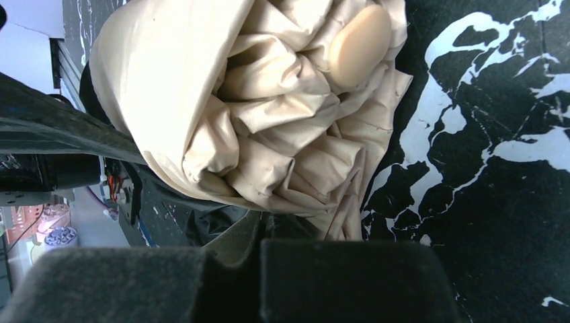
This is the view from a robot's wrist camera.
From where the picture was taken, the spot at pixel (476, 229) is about 9.3 centimetres away.
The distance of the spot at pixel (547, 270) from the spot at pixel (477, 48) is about 6.7 centimetres.
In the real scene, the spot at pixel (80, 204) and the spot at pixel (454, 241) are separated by 69.1 centimetres, point to point.
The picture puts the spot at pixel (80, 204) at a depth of 59.3 centimetres.
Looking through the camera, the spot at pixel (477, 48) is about 8.5 centimetres away.
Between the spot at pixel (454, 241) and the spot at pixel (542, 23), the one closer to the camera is the spot at pixel (542, 23).
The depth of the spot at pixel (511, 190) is 8.4 centimetres.
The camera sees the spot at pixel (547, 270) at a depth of 8.1 centimetres.
